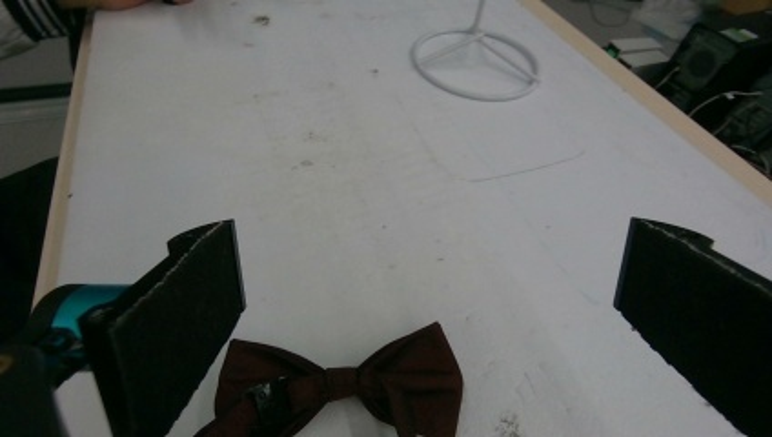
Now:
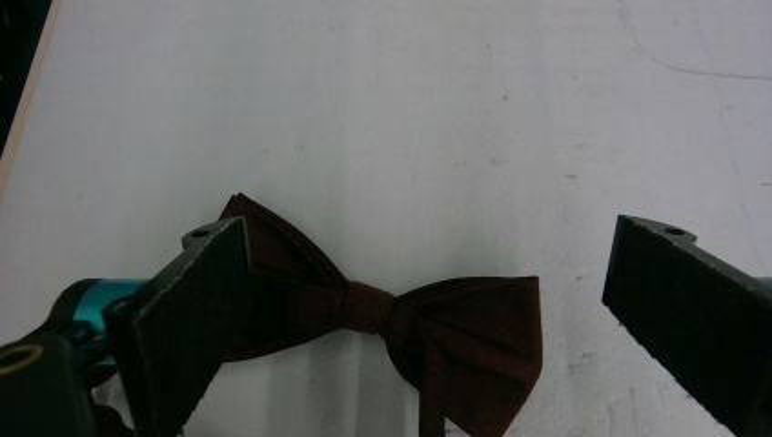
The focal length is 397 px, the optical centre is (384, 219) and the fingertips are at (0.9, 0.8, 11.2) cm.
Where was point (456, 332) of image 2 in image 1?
[401, 373]
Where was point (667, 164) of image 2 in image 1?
[492, 234]
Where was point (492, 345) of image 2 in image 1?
[426, 373]
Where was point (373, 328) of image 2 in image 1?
[349, 390]
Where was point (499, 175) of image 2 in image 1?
[397, 273]
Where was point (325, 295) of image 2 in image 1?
[311, 379]
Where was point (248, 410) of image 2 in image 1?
out of view
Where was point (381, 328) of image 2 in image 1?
[354, 388]
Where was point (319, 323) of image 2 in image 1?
[313, 399]
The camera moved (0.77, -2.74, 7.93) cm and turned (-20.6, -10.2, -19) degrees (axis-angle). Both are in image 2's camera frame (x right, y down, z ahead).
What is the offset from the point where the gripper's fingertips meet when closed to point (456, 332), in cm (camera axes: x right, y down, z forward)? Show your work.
Same point in image 1: (401, 373)
Lens distortion: small
Without the rotation = (401, 373) rotated by (20.6, 10.2, 19) degrees = (443, 235)
Parallax in y = 235 − 332 = -97 px
Pixels from centre = 235 − 219 = 16 px
Depth = (focal length × move down − pixels from centre × move ahead) / parallax = (397 × (-2.74) − 16 × 7.93) / (-97) = (-1087.78 − 126.88) / (-97) = -1214.66 / (-97) = 12.5 cm
Right of the camera = (x − centre x) × depth / focal length = (456 − 384) × 12.5 / 397 = 2.3 cm
Down from the camera = (y − centre y) × depth / focal length = (332 − 219) × 12.5 / 397 = 3.6 cm
Offset = (right, down, depth) − fingertips = (2.3, 3.6, 12.5) − (0.9, 0.8, 11.2) = (1.4, 2.8, 1.3) cm
Between the fingers? no
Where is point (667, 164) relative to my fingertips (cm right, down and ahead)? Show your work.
Same point in image 1: (492, 234)
Lens distortion: small
Without the rotation = (492, 234) rotated by (20.6, 10.2, 19) degrees = (591, 137)
Parallax in x = 591 − 667 = -76 px
Pixels from centre = 591 − 384 = 207 px
Depth = (focal length × move right − pixels from centre × move ahead) / parallax = (397 × 0.77 − 207 × 7.93) / (-76) = (305.69 − 1641.51) / (-76) = -1335.82 / (-76) = 17.6 cm
Right of the camera = (x − centre x) × depth / focal length = (667 − 384) × 17.6 / 397 = 12.5 cm
Down from the camera = (y − centre y) × depth / focal length = (164 − 219) × 17.6 / 397 = -2.4 cm
Offset = (right, down, depth) − fingertips = (12.5, -2.4, 17.6) − (0.9, 0.8, 11.2) = (11.6, -3.2, 6.4) cm
Between the fingers? no
